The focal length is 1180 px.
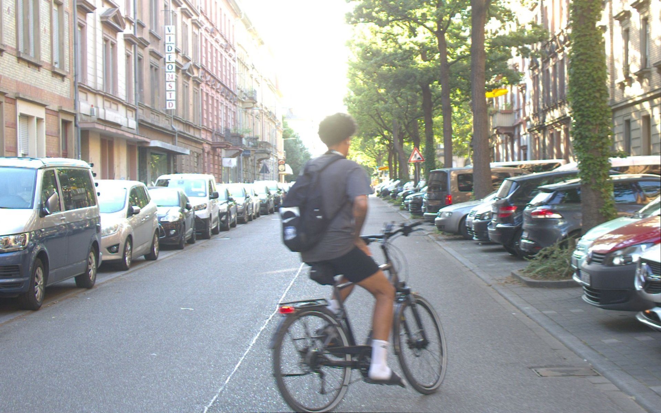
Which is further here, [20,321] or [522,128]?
[522,128]

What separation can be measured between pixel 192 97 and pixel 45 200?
164ft

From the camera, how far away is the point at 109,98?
4342cm

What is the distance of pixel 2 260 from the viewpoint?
12.6 meters

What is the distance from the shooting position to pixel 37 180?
53.6ft

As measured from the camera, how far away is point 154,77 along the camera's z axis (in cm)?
5305

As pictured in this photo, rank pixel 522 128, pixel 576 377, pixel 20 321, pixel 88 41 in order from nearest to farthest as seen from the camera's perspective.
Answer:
pixel 576 377, pixel 20 321, pixel 88 41, pixel 522 128

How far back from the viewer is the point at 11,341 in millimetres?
11770

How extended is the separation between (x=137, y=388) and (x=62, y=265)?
708cm

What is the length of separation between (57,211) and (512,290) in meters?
6.14

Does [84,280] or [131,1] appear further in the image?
[131,1]

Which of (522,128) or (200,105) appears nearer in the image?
(200,105)

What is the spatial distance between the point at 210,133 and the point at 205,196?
3946 cm

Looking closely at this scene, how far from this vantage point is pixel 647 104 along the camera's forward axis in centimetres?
4372

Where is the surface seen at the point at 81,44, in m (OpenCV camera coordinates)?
(-8.28, -5.25, 39.49)

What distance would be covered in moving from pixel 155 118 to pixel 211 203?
20297mm

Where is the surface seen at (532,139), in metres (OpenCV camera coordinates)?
(12.71, -3.90, 73.25)

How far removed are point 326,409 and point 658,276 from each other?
137 inches

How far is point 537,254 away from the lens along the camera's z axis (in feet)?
64.2

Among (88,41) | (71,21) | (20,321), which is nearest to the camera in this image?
(20,321)

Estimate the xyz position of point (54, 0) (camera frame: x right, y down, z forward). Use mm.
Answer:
(-8461, -6194, 36449)

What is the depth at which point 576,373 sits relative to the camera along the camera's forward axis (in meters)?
9.47

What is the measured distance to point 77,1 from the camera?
129ft
